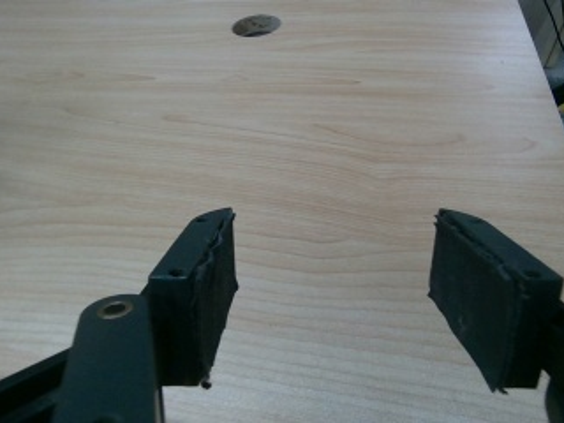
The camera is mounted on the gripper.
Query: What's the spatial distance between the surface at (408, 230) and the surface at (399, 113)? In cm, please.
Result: 10.4
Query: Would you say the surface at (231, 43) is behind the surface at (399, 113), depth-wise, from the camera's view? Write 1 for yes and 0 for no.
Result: 1
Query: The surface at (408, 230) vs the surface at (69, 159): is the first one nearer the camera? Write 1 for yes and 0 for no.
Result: 1
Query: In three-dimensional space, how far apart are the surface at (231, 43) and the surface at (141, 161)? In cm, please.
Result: 16.7
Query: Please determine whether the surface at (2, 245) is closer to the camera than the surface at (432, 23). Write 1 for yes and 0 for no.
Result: 1
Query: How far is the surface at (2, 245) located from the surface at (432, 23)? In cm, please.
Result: 38.2
